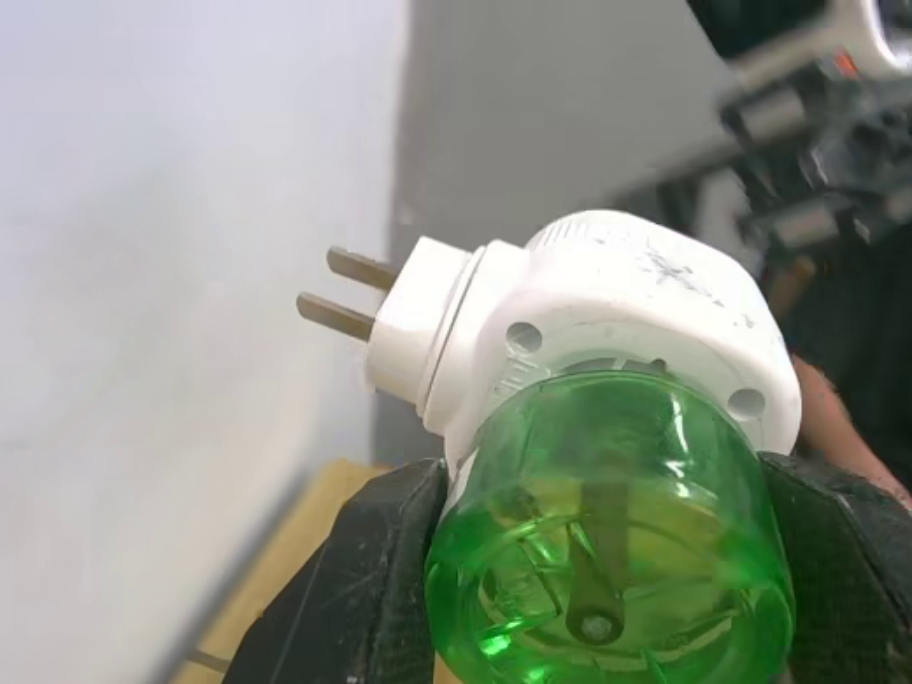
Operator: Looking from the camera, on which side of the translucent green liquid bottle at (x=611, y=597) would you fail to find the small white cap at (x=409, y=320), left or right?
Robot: right
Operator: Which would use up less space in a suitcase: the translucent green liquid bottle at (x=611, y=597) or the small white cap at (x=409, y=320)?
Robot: the small white cap
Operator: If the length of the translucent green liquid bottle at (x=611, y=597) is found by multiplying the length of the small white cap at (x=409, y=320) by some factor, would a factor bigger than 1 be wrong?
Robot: no
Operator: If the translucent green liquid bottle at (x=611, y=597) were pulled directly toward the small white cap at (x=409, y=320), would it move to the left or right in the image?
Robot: left
